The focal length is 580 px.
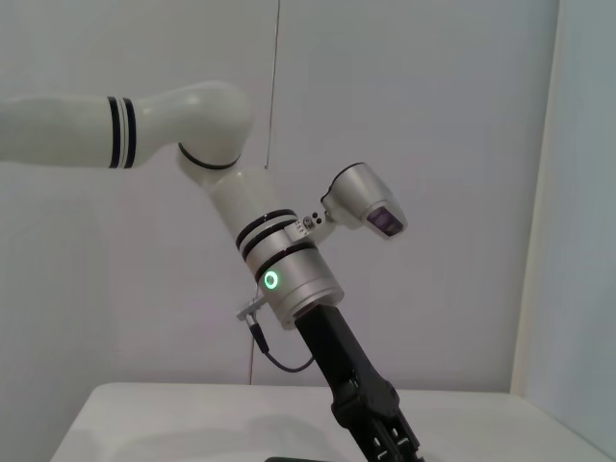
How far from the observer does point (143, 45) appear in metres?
0.66

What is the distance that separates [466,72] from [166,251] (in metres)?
0.43

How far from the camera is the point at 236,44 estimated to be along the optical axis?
2.208 feet

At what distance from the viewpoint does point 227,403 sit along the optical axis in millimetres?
667

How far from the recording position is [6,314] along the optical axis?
669 millimetres

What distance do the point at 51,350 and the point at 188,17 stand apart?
0.41 m

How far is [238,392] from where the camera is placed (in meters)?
0.70

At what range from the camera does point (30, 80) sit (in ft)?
2.11

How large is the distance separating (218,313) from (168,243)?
0.10 m

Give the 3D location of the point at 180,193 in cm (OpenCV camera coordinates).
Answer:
(-15.7, -4.5, 68.5)

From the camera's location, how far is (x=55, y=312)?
0.68 meters

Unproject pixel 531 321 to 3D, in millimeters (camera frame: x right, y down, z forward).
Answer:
(279, 115, 754)

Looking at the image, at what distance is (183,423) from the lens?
0.61 meters

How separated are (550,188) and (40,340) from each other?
0.64m

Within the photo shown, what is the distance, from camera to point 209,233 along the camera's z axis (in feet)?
2.29

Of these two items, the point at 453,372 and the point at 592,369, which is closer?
the point at 592,369

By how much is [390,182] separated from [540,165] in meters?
0.20

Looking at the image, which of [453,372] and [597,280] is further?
[453,372]

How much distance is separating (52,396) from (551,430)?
1.911ft

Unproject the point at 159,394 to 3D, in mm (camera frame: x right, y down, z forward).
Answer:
(-178, 186, 674)
